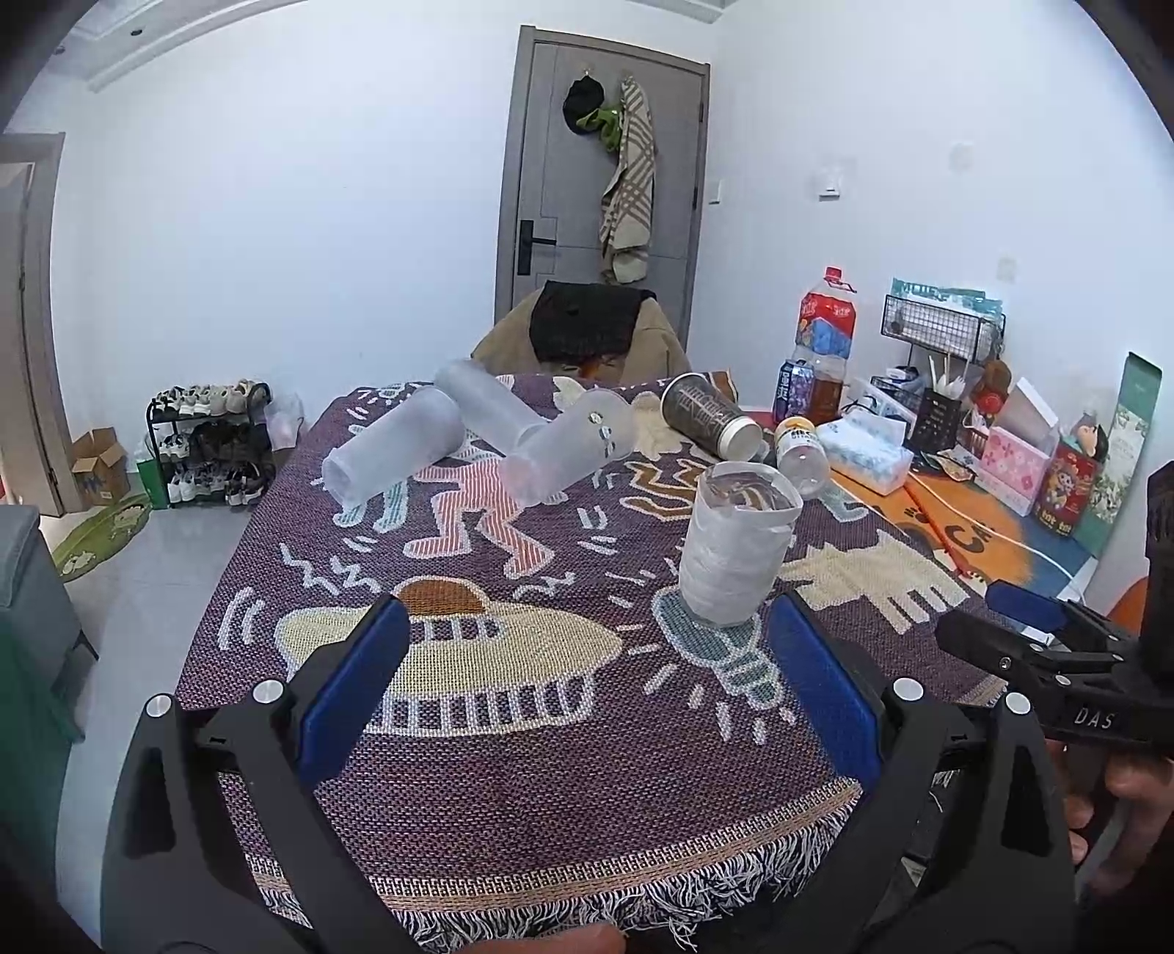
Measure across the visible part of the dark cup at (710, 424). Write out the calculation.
Physical size ≈ 7.4 cm
Edge pixels: (694, 442), (733, 401)
Apparent size = √((733 − 694)² + (442 − 401)²) = 57 px
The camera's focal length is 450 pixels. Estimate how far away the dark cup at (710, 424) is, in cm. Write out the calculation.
Distance = focal length × physical size ÷ apparent size = 450 × 7.4 ÷ 57 = 58.4 cm
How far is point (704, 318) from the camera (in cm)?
190.5
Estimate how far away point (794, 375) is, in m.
0.69
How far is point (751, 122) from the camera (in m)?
1.31
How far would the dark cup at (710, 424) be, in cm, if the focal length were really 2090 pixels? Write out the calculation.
Distance = focal length × physical size ÷ apparent size = 2090 × 7.4 ÷ 57 = 271.3 cm
